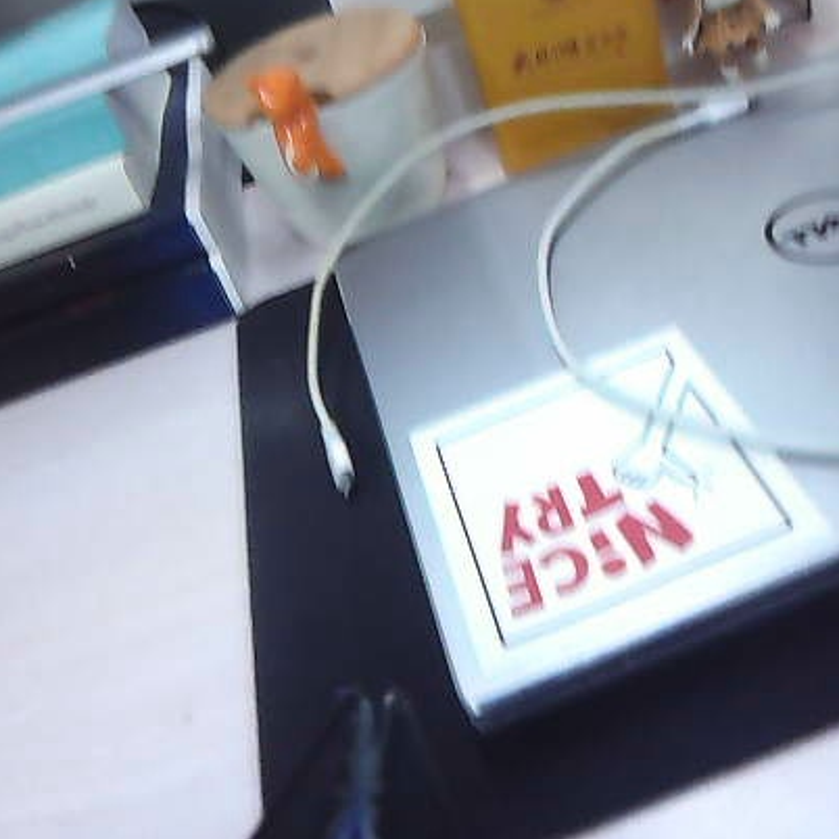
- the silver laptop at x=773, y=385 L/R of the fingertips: right
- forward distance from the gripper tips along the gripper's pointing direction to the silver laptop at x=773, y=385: 16.7 centimetres
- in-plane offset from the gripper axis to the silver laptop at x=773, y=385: 9.3 centimetres right, 7.3 centimetres down
